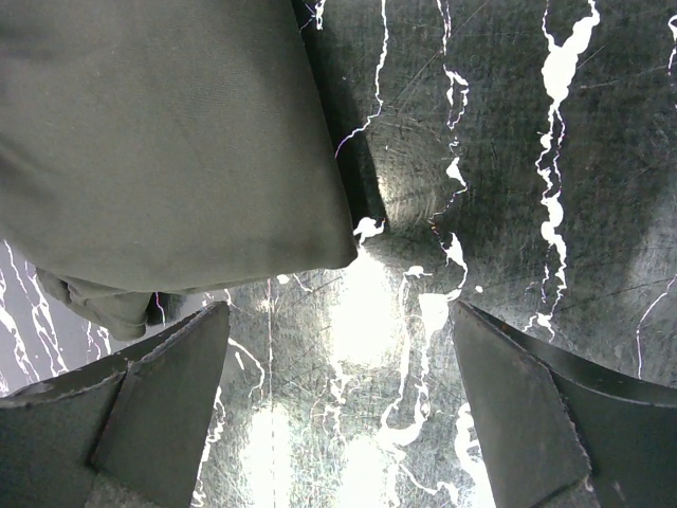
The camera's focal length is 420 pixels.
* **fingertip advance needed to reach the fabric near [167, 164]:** 6.8 centimetres.
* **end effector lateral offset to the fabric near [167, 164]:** 7.5 centimetres to the left.
